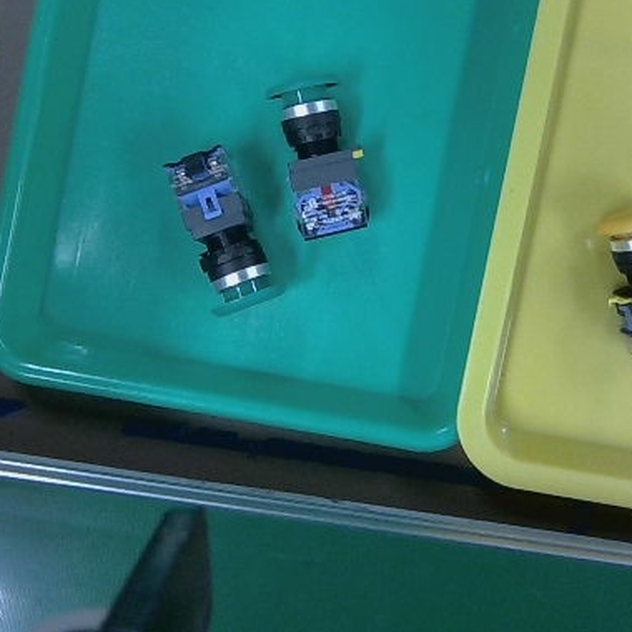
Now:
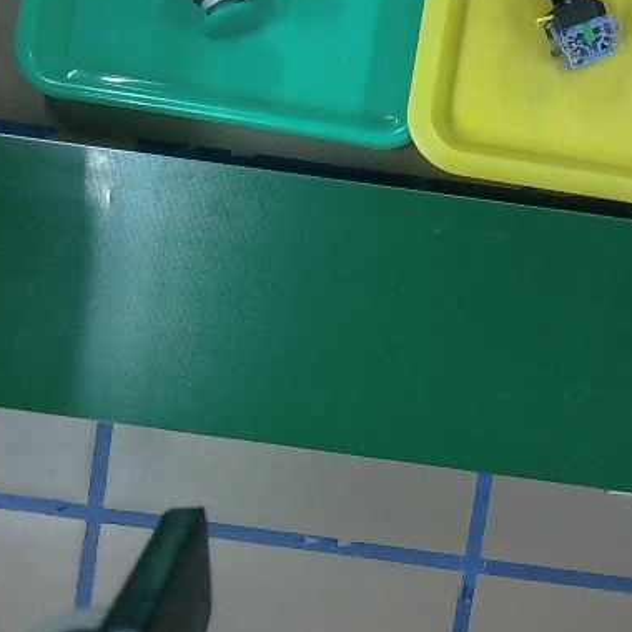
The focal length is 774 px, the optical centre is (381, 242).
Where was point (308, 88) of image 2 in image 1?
[334, 364]
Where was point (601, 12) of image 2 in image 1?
out of view
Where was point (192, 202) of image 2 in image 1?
hidden
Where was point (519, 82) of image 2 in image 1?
[583, 363]
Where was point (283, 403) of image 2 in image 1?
out of view
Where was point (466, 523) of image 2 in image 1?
out of view
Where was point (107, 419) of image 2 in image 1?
out of view
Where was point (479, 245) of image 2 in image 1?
[547, 609]
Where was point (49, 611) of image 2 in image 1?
out of view
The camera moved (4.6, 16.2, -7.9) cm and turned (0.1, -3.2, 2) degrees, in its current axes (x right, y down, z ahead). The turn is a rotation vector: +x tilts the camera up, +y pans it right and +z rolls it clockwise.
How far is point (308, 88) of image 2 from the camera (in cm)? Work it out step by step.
In image 1: (334, 364)
Lens distortion: small
Corrected for the turn = (334, 364) rotated by (-0.1, 3.2, -2) degrees = (382, 366)
Parallax in y = 366 - 88 = 278 px
Pixels from centre = 366 - 242 = 124 px
Depth = (focal length * move down - pixels from centre * move ahead) / parallax = (774 * 16.2 - 124 * (-7.9)) / 278 = (12538.8 - (-979.6)) / 278 = 13518.4 / 278 = 48.6 cm
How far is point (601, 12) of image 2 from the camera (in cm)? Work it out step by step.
In image 1: out of view, so can't triangulate
Depth: about 46.0 cm
